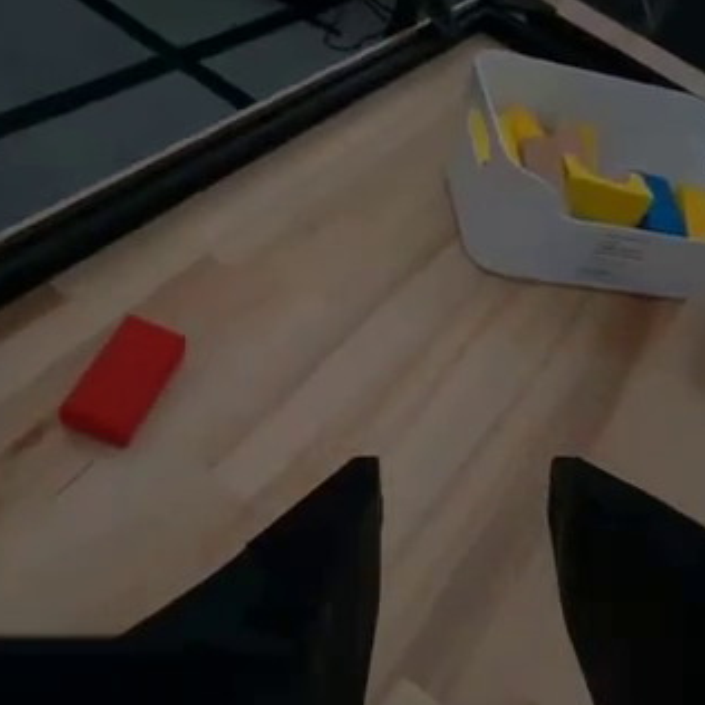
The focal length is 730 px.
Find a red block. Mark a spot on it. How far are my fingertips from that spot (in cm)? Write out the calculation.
Where the fingertips would meet: pixel (469, 495), depth ≈ 11.0 cm
Red block: pixel (117, 391), depth ≈ 32.2 cm
Forward = object depth - fingertip depth = 32.2 - 11.0 = 21.2 cm
Right of the fingertips ≈ -13.8 cm
Down from the fingertips ≈ -0.9 cm
Straight-line distance = √(forward² + right² + down²) = √(21.2² + (-13.8)² + (-0.9)²) = 25.3 cm
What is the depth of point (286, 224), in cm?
44.3
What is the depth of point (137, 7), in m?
2.131
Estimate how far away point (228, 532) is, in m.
0.313
